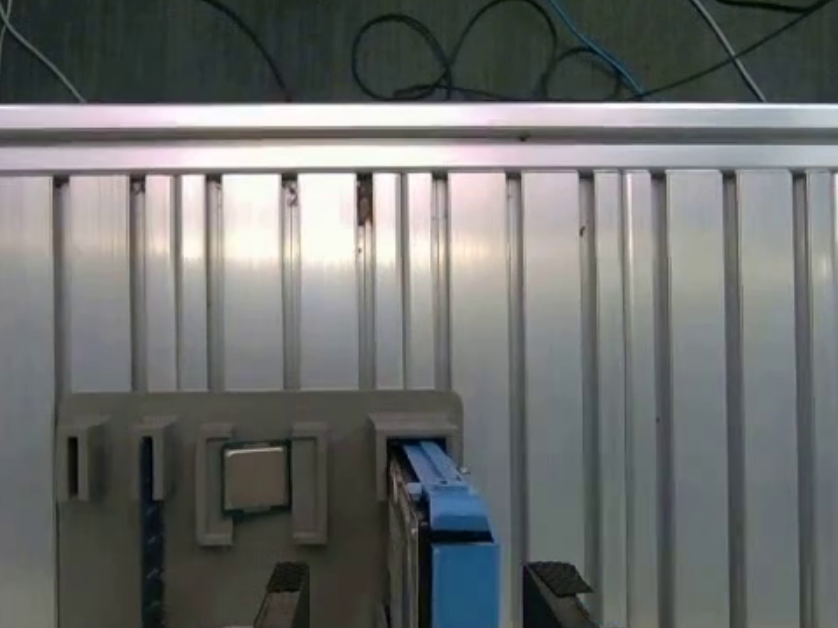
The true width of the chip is 32 millimeters.
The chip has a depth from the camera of 348 millimeters.
